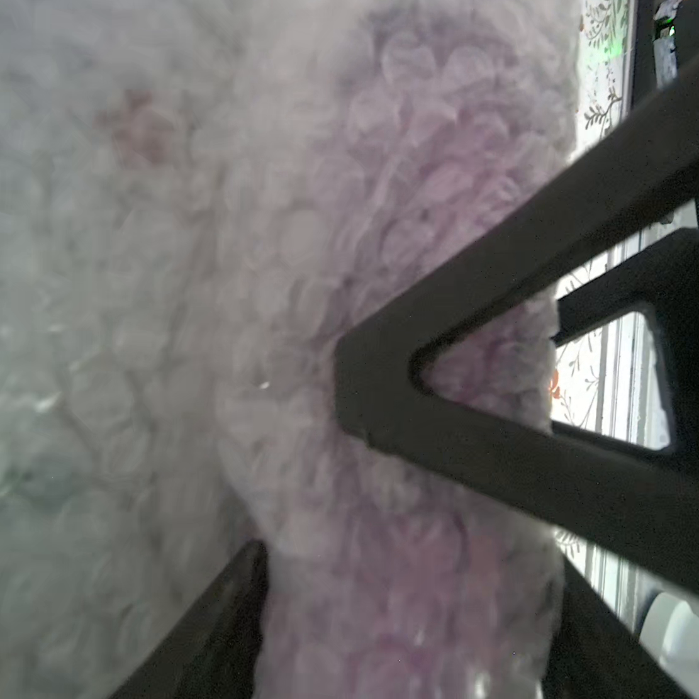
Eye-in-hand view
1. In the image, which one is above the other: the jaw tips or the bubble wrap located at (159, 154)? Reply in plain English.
The bubble wrap located at (159, 154) appears above the jaw tips in the image.
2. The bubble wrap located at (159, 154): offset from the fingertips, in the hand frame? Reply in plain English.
The bubble wrap located at (159, 154) is 4.2 cm left, 7.9 cm up and 1.5 cm forward.
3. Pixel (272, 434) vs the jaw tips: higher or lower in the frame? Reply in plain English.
In the frame, pixel (272, 434) appears higher than the jaw tips.
